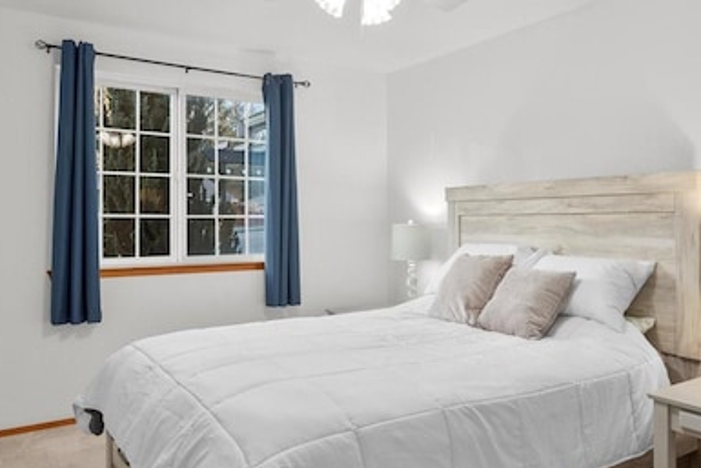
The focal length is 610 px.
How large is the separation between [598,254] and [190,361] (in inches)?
83.3

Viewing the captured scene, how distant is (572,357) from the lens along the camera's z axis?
8.03ft

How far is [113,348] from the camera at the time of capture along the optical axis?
3975mm

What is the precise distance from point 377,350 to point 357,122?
2.77 metres

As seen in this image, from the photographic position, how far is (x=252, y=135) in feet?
15.0

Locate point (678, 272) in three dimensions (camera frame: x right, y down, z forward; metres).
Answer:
(1.54, 0.18, 2.80)

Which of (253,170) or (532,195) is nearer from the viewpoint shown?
(532,195)

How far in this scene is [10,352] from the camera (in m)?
3.66

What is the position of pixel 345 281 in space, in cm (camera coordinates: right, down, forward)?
(-4, 38, 488)

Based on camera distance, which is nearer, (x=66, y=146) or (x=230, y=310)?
(x=66, y=146)

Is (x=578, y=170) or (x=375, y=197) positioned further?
(x=375, y=197)

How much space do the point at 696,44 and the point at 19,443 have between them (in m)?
4.12

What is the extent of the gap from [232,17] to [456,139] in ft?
5.67

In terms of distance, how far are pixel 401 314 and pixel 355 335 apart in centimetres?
68

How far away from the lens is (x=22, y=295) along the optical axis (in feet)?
12.1

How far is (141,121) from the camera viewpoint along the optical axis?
417 cm

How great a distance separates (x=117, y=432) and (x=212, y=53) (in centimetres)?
276

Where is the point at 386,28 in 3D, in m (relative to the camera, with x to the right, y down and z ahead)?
(0.24, -1.33, 3.93)

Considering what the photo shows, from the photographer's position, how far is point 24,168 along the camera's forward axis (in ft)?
12.1

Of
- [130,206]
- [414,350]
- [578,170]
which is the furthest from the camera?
[130,206]

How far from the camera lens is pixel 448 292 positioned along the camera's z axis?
3.27m

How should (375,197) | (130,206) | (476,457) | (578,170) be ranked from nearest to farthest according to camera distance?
(476,457) → (578,170) → (130,206) → (375,197)

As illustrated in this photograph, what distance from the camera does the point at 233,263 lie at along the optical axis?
14.5ft
